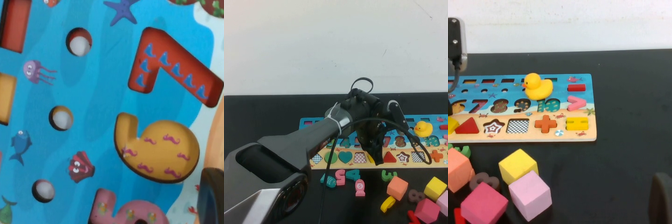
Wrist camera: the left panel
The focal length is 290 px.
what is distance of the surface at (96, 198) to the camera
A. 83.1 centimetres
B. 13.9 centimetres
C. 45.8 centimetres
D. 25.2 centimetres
B

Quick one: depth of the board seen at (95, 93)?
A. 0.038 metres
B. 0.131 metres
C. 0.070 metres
B

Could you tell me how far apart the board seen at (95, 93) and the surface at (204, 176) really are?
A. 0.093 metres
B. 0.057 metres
B

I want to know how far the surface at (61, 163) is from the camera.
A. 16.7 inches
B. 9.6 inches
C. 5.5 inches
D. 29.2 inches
C

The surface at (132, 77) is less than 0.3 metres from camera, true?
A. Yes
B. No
A

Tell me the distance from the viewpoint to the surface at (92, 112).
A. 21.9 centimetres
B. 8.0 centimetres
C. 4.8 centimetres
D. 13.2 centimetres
D

